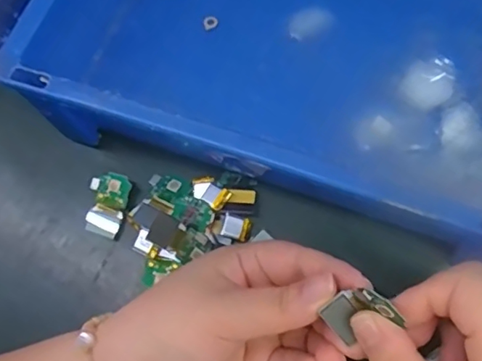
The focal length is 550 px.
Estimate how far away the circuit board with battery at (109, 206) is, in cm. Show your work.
Endpoints: (116, 173), (100, 235)
Real span ≈ 4.0 cm
Apparent span = √((116 − 100)² + (235 − 173)²) = 64 px
Depth = focal length × real span / apparent span = 550 × 4.0 / 64 = 34.4 cm
